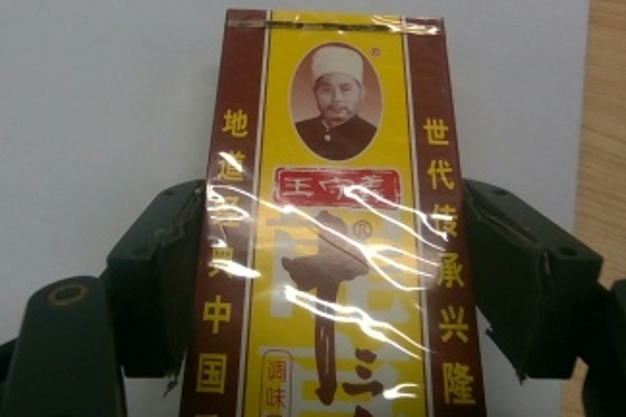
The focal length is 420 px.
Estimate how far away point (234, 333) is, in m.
0.079
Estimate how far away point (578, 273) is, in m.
0.063
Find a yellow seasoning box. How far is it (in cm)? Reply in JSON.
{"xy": [337, 333], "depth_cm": 8.0}
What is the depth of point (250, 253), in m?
0.084
